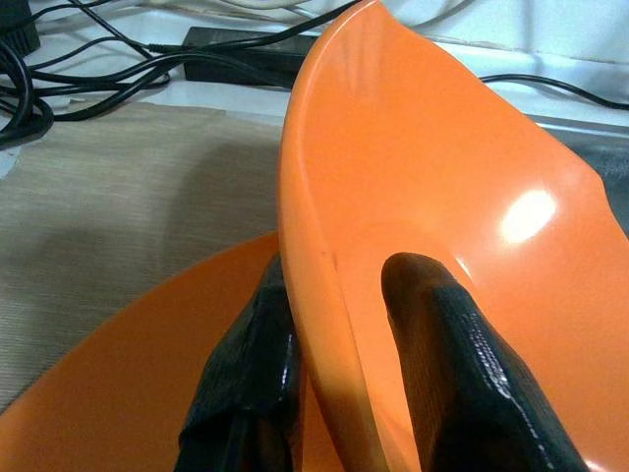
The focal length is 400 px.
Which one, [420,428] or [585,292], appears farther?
[585,292]

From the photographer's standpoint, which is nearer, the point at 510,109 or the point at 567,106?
the point at 510,109

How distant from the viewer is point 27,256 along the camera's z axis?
20.1 centimetres

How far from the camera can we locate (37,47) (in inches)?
14.38

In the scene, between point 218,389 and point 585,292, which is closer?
point 218,389

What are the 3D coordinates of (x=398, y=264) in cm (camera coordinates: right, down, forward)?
(1.9, 0.7, 9.4)

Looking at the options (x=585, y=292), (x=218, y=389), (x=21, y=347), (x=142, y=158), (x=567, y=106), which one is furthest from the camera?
(x=567, y=106)

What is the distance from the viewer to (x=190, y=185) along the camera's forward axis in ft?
0.84

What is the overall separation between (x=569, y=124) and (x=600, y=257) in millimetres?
261

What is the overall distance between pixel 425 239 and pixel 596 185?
0.09 meters

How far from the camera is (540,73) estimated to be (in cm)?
43.6

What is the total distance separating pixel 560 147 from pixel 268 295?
180 mm

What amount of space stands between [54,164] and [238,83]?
0.18 metres

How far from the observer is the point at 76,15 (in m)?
0.38

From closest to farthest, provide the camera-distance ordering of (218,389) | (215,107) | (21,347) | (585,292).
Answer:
(218,389)
(21,347)
(585,292)
(215,107)

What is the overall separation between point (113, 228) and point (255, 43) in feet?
0.75

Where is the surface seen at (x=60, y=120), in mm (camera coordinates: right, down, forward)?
(-191, -85, 293)

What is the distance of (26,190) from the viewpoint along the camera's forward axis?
0.783ft

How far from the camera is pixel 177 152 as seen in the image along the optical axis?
282mm

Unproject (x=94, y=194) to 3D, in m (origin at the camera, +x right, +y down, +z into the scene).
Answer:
(-0.136, -0.025, 0.241)

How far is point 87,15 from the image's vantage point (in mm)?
378

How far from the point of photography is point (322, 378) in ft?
0.20

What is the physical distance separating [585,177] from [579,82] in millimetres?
321
